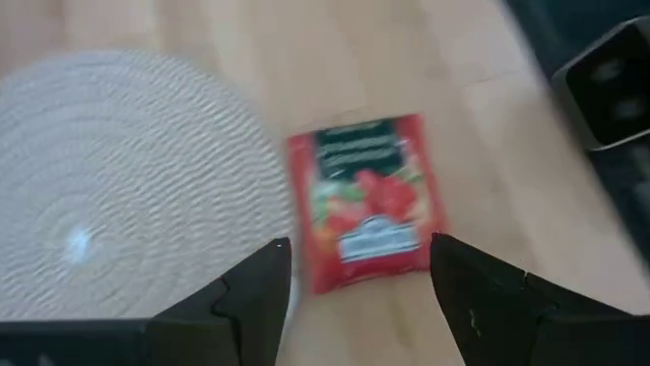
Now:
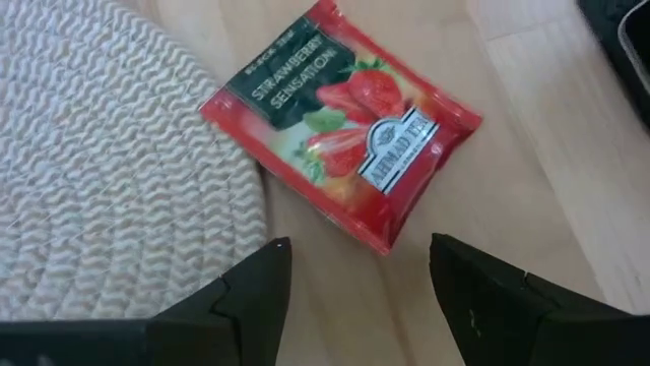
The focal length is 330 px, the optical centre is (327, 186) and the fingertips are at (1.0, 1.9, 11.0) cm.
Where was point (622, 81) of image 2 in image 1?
[565, 119]
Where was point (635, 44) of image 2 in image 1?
[572, 92]
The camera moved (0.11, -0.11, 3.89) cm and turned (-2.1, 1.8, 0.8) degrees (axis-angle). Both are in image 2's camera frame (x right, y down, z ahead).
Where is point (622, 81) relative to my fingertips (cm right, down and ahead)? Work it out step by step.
Same point in image 1: (565, 119)
Lens distortion: small
Corrected for the turn = (565, 119) rotated by (2.1, -1.8, -0.8) degrees = (550, 105)
Shift in x = 550 − 622 = -72 px
Pixels from centre = 550 − 327 = 223 px
Depth = (focal length × move right − pixels from centre × move ahead) / shift = (330 × 0.11 − 223 × 3.89) / (-72) = (36.3 − 867.47) / (-72) = -831.17 / (-72) = 11.5 cm
Right of the camera = (x − centre x) × depth / focal length = (622 − 327) × 11.5 / 330 = 10.3 cm
Down from the camera = (y − centre y) × depth / focal length = (81 − 186) × 11.5 / 330 = -3.7 cm
From the fingertips = (right, down, depth) − fingertips = (10.3, -3.7, 11.5) − (1.0, 1.9, 11.0) = (9.3, -5.6, 0.5) cm
Would the fingertips close on that exact spot? no
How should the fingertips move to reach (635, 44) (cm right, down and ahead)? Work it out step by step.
Same point in image 1: (572, 92)
Lens distortion: small
Corrected for the turn = (572, 92) rotated by (2.1, -1.8, -0.8) degrees = (558, 78)
Shift in x = 558 − 635 = -77 px
Pixels from centre = 558 − 327 = 231 px
Depth = (focal length × move right − pixels from centre × move ahead) / shift = (330 × 0.11 − 231 × 3.89) / (-77) = (36.3 − 898.59) / (-77) = -862.29 / (-77) = 11.2 cm
Right of the camera = (x − centre x) × depth / focal length = (635 − 327) × 11.2 / 330 = 10.5 cm
Down from the camera = (y − centre y) × depth / focal length = (44 − 186) × 11.2 / 330 = -4.8 cm
From the fingertips = (right, down, depth) − fingertips = (10.5, -4.8, 11.2) − (1.0, 1.9, 11.0) = (9.5, -6.7, 0.2) cm
Would the fingertips close on that exact spot? no
